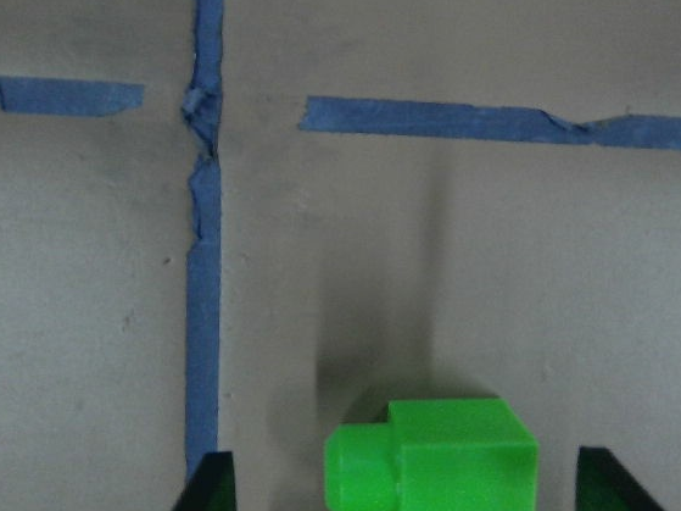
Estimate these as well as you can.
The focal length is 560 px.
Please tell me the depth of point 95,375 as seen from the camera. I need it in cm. 17.7cm.
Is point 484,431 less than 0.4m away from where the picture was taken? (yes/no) Yes.
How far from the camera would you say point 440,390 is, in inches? 7.1in.
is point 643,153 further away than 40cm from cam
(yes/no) No.
